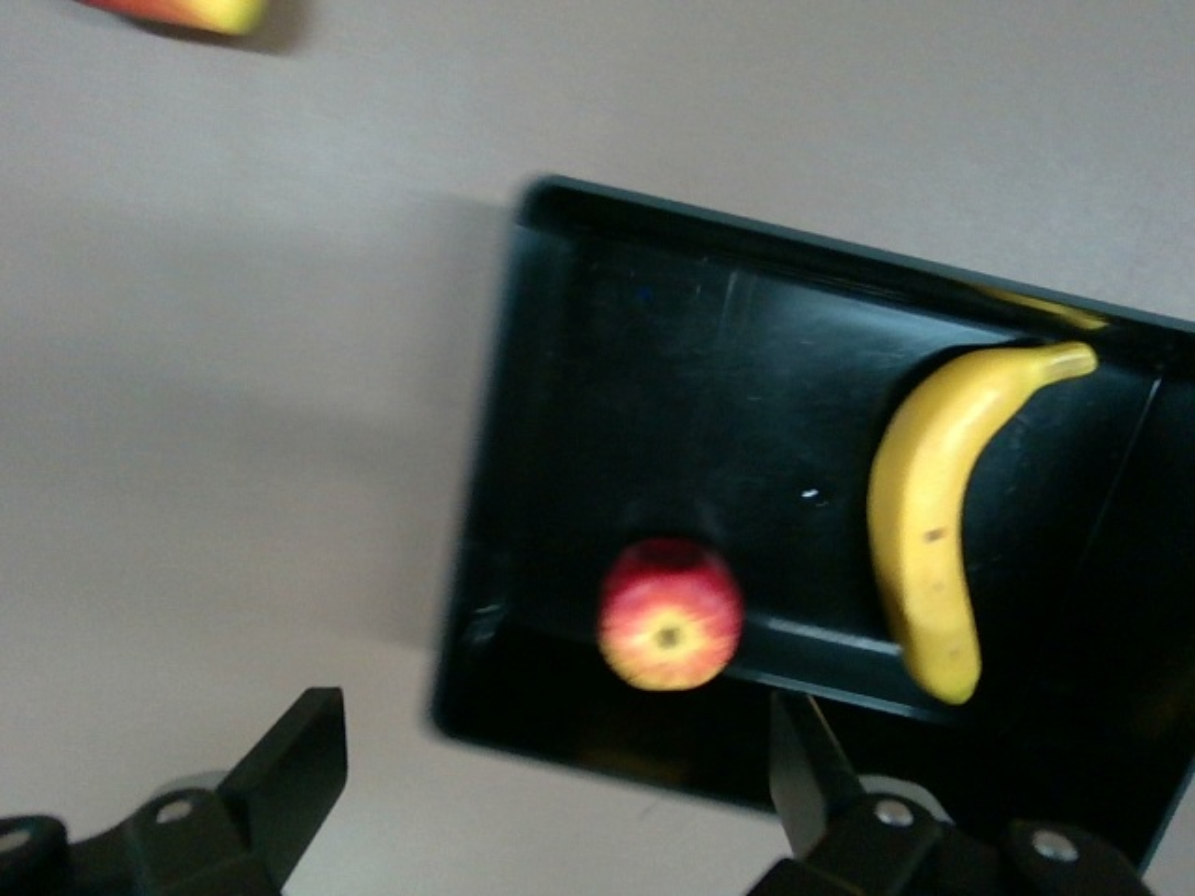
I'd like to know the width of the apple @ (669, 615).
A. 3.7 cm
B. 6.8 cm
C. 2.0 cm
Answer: B
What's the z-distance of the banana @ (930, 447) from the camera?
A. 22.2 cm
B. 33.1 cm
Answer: B
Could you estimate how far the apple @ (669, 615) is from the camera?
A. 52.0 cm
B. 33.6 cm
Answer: B
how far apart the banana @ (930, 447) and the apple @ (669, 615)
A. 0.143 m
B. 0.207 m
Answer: A
